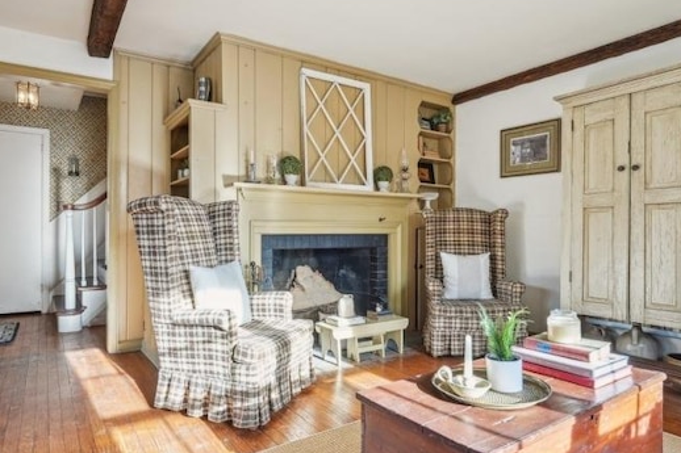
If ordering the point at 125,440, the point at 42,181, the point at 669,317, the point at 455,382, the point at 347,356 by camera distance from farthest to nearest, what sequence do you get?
1. the point at 42,181
2. the point at 347,356
3. the point at 669,317
4. the point at 125,440
5. the point at 455,382

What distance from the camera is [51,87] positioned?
14.4 feet

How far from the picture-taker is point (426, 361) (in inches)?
132

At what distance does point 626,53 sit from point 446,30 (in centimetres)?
139

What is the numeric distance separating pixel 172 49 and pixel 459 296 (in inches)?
119

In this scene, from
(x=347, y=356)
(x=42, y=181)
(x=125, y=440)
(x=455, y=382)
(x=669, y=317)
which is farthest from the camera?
(x=42, y=181)

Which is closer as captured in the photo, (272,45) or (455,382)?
(455,382)

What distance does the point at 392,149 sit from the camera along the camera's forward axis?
4.32m

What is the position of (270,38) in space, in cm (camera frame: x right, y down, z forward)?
(-53, -141, 341)

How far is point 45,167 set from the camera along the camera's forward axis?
5112 millimetres

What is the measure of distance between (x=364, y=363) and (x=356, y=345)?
0.15 meters

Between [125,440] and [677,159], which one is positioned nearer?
[125,440]

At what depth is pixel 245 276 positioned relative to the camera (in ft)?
10.9

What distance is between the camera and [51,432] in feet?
6.89

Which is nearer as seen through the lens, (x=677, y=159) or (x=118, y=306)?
(x=677, y=159)

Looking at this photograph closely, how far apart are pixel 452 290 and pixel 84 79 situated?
3.32 metres

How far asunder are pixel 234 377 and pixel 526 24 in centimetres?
300

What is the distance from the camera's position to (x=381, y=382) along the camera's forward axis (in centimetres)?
287

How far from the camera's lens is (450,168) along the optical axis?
483cm

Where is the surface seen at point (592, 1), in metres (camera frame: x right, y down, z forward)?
(1.57, -1.40, 2.90)

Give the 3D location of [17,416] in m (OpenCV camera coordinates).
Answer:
(-1.70, 1.00, 2.27)

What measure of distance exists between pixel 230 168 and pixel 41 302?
3.42 metres

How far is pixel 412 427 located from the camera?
1.22m
